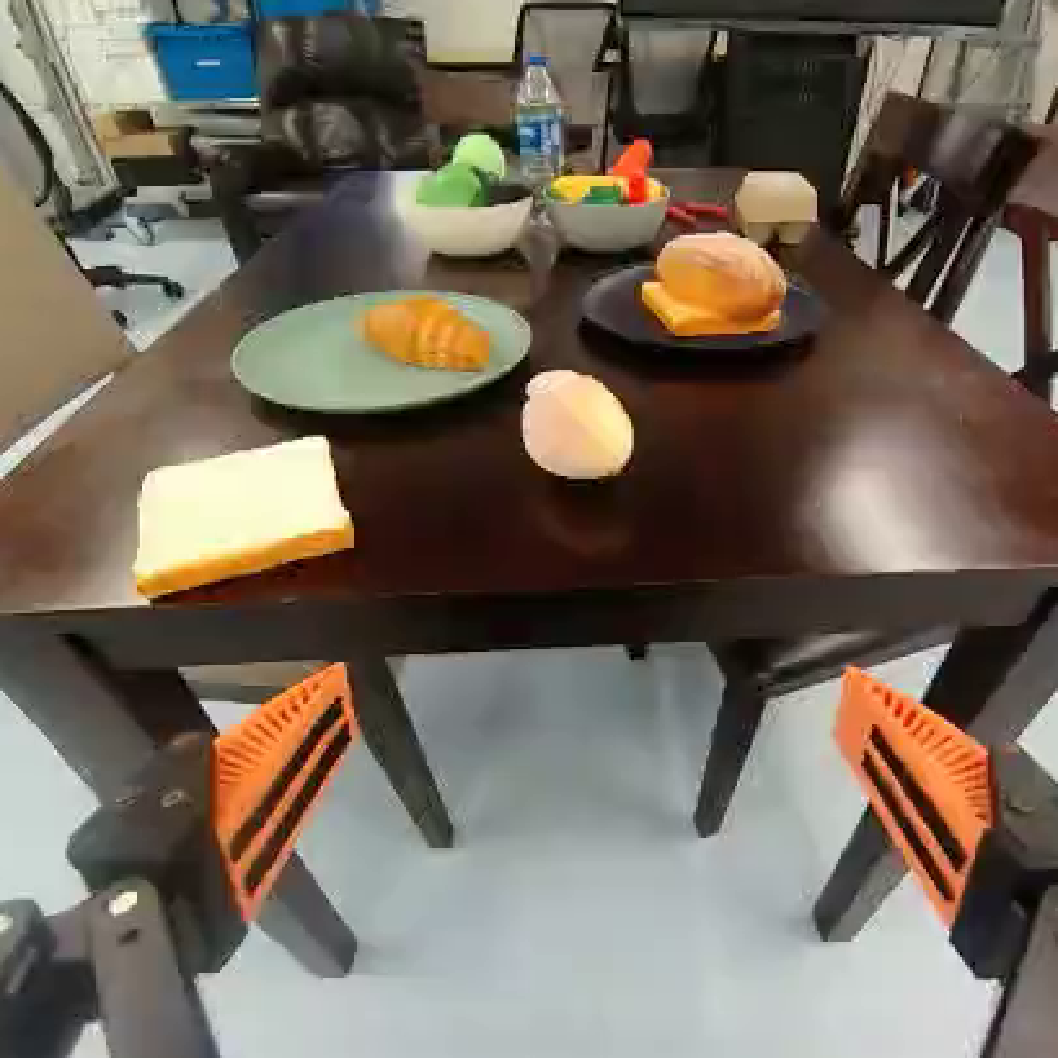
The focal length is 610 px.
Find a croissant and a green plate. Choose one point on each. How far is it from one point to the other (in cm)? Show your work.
Croissant: pixel (425, 332), depth ≈ 51.9 cm
Green plate: pixel (309, 358), depth ≈ 54.6 cm
Difference across the image ≈ 11.2 cm
Depth difference = 54.6 − 51.9 = 2.7 cm
Straight-line distance = √(difference across the image² + depth difference²) = √(11.2² + 2.7²) = 11.5 cm
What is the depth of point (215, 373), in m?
0.53
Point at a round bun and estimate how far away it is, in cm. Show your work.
Pixel: (717, 272)
Edge pixels: (660, 251), (782, 294)
Span in the image = √((782 − 660)² + (294 − 251)²) = 129 px
Physical span ≈ 12.5 cm
Depth = focal length × physical span ÷ span in the image = 610 × 12.5 ÷ 129 = 59.1 cm
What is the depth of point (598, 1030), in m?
0.75
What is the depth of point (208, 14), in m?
3.21
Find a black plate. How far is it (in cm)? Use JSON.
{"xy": [614, 306], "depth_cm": 63.2}
